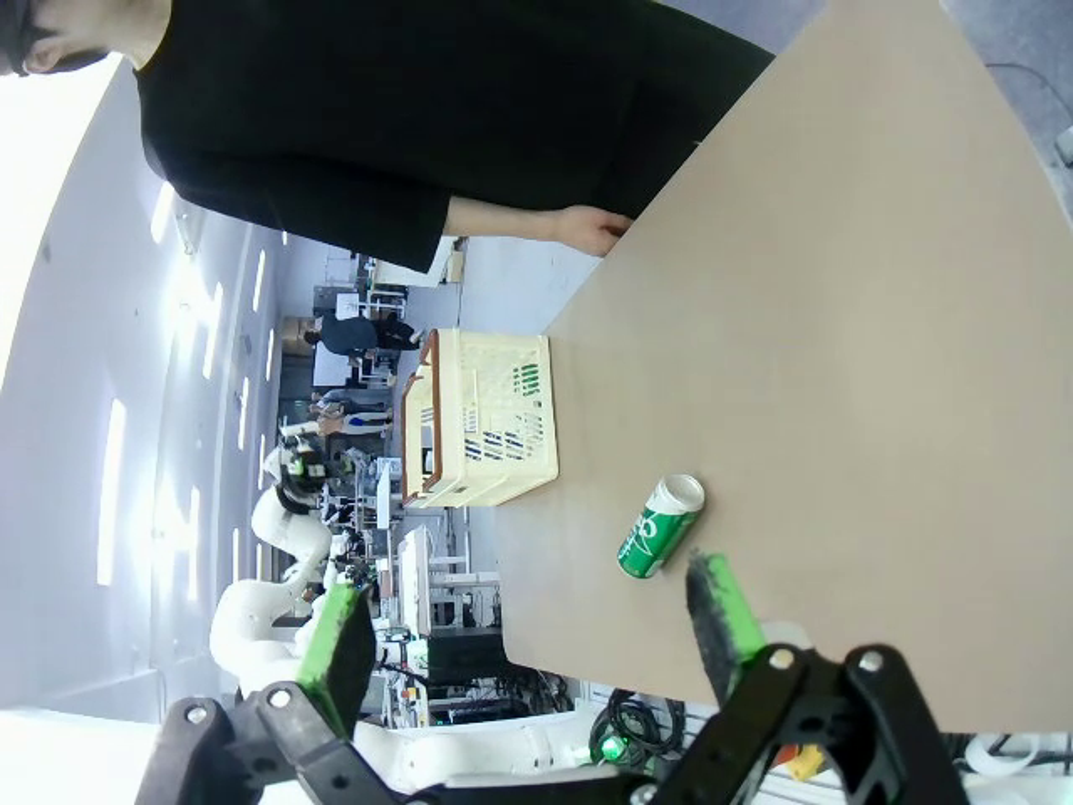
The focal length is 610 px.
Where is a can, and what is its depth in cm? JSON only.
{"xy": [676, 502], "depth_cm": 58.6}
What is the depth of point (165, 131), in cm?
58.4
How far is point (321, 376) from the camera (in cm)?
519.1
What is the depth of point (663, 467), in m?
0.689
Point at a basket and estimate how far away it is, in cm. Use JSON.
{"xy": [478, 406], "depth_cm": 95.9}
